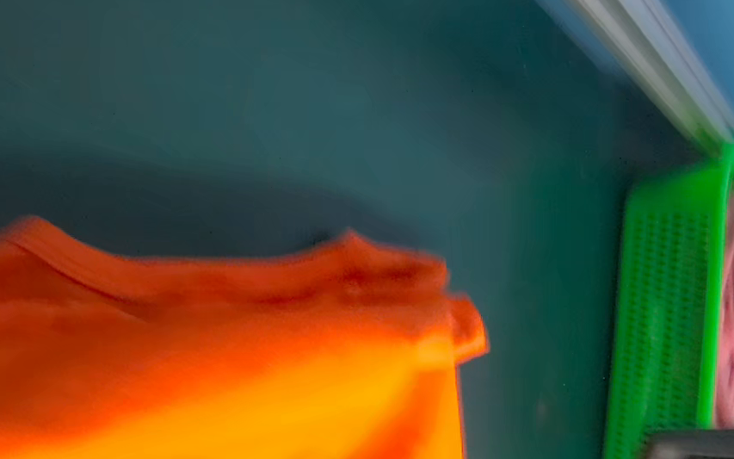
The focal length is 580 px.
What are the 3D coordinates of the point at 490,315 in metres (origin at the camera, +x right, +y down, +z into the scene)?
(0.087, 0.057, 0.406)

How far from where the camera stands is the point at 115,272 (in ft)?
0.704

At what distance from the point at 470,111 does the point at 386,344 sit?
0.607 ft

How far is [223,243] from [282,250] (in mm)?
32

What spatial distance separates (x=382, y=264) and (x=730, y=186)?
1.223 ft

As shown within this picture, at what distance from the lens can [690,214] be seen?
494 millimetres

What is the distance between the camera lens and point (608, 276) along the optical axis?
1.828 feet

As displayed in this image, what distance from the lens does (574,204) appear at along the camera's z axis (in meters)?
0.495

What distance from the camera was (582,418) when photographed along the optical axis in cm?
52.7

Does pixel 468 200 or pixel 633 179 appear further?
pixel 633 179

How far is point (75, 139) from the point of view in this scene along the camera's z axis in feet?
0.676

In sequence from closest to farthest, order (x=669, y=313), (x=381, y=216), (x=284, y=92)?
(x=284, y=92) → (x=381, y=216) → (x=669, y=313)

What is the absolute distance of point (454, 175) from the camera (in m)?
0.369

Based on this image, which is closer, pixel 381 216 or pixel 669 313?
pixel 381 216

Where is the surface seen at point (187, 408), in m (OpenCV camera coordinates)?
(-0.057, 0.053, 0.185)

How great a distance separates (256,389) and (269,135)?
0.111 metres

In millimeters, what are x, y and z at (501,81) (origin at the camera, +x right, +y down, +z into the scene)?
(95, -98, 402)

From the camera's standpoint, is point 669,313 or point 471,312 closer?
point 471,312

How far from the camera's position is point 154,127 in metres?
0.226

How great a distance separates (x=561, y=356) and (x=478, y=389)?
12.7 centimetres

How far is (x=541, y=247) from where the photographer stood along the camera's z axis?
45.8 centimetres

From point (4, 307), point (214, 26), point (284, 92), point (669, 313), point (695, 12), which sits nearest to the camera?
point (4, 307)

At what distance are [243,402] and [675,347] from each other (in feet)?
1.410
